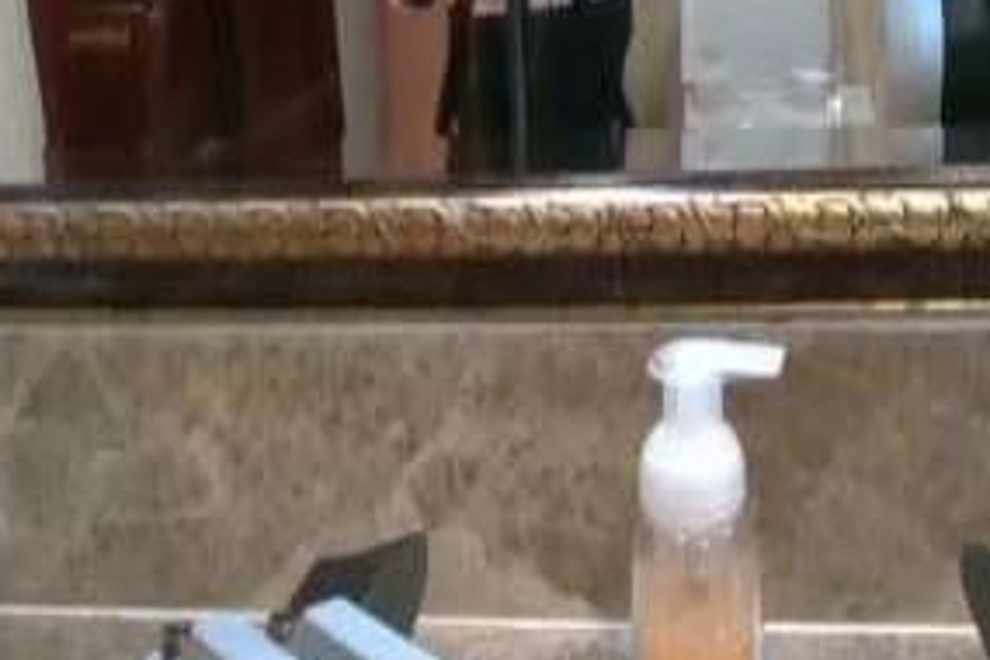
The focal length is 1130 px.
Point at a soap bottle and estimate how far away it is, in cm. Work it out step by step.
Position in the image: (699, 609)
Opposite edges: (639, 515), (747, 523)
Apparent span = √((747 - 639)² + (523 - 515)²) = 108 px
Real span ≈ 4.1 cm
Depth = focal length · real span / apparent span = 1130 · 4.1 / 108 = 42.9 cm
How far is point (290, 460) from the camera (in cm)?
56.3
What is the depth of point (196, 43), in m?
1.821
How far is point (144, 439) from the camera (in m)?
0.567
